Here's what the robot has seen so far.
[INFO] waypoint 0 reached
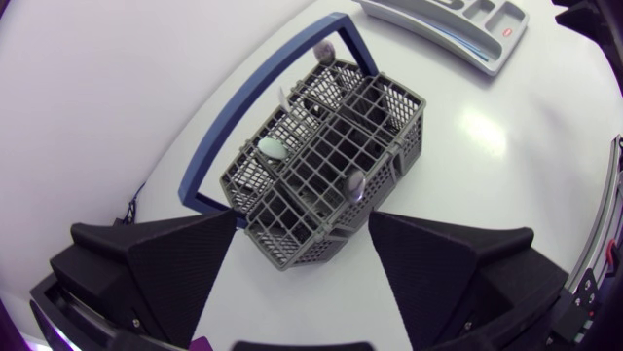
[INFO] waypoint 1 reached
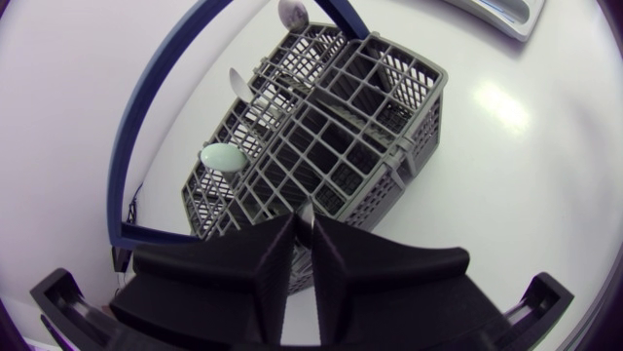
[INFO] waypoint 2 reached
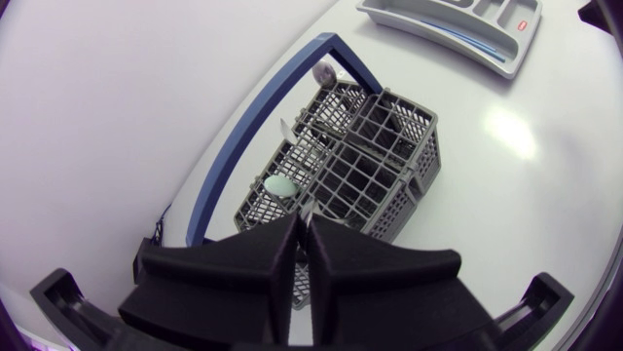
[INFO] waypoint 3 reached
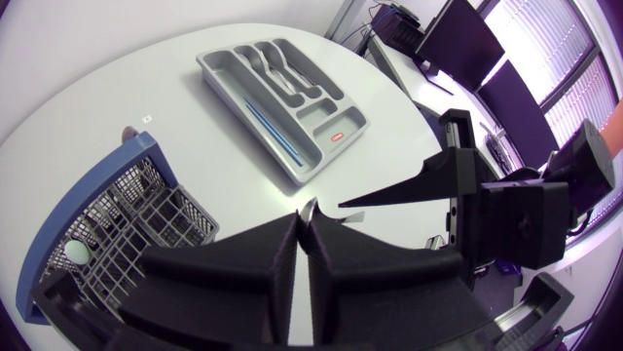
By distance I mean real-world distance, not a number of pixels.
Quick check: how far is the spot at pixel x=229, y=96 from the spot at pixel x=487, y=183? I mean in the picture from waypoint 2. 64.6 cm
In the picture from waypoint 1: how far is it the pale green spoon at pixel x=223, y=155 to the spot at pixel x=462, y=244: 22.7 cm
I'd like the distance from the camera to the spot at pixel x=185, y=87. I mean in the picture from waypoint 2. 52.8 cm
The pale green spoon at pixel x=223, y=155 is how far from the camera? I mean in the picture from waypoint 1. 15.3 cm
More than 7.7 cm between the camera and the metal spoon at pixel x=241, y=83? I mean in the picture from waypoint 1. Yep
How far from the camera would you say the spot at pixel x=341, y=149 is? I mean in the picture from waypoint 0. 20.7 cm
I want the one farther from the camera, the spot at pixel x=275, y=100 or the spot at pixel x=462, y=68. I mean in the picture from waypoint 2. The spot at pixel x=462, y=68
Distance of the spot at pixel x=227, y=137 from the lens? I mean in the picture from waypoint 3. 39.8 cm
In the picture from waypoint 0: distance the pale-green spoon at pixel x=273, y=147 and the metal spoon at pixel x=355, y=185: 9.5 cm
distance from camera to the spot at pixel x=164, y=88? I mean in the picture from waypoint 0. 51.3 cm
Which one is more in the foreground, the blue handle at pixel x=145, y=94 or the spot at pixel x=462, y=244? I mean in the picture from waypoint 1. The blue handle at pixel x=145, y=94
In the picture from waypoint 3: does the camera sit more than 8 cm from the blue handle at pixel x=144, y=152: Yep
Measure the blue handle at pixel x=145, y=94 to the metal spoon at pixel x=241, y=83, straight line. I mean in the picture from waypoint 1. 10.6 cm
